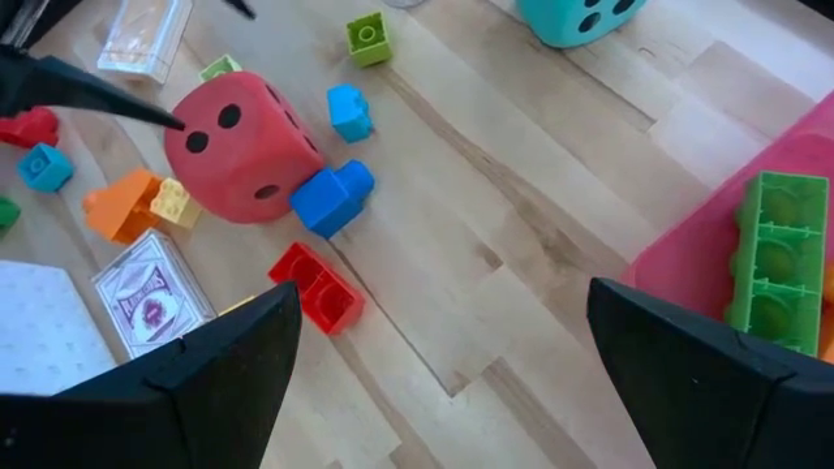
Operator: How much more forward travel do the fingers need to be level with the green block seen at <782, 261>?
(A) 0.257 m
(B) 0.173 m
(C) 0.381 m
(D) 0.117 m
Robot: D
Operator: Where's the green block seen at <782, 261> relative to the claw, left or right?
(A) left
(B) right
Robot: B
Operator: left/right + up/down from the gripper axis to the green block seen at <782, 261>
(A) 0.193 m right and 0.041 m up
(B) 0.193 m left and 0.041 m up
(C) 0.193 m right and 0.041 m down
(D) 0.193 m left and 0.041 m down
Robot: C
